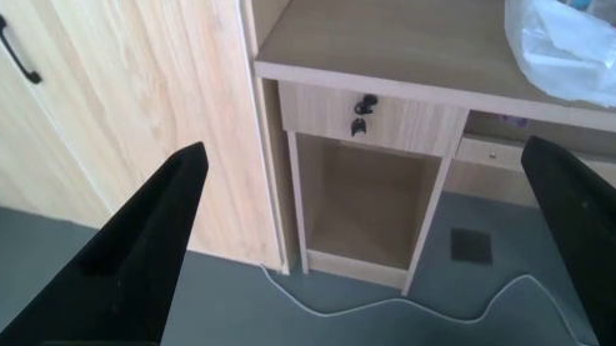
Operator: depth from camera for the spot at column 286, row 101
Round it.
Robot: ~64cm
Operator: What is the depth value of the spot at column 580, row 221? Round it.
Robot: ~10cm
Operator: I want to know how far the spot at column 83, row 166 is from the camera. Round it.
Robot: ~88cm
